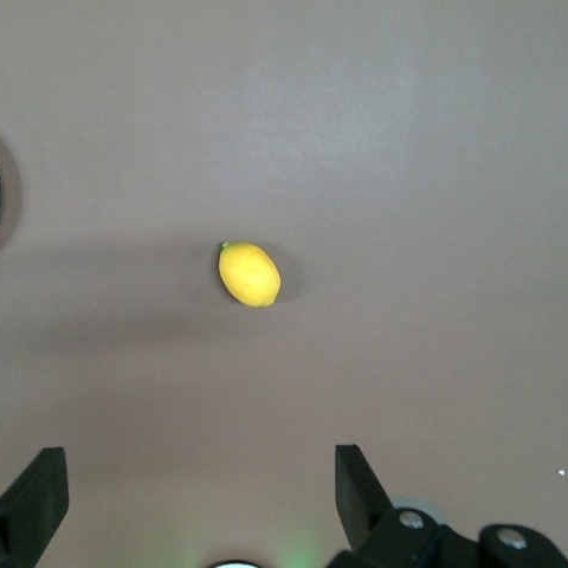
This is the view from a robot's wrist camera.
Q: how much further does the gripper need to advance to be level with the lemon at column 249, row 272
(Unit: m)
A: ~0.368 m
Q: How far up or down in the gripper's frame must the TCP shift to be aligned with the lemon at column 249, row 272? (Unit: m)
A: up 0.032 m
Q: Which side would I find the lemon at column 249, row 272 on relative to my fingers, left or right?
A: right
